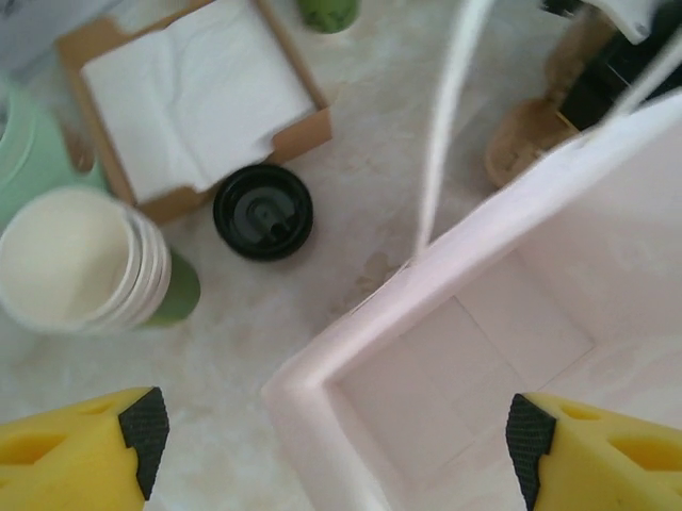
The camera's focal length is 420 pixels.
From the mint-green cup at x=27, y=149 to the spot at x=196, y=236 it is 157 mm.
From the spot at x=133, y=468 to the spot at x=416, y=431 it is 318 mm.
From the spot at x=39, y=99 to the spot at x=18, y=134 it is 235 mm.
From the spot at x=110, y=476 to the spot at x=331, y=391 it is 303 mm.
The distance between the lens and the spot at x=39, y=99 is 465 mm.
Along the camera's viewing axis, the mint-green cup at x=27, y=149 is 291 mm out.
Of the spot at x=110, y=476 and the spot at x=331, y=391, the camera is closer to the spot at x=110, y=476.
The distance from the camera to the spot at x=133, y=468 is 82 mm.
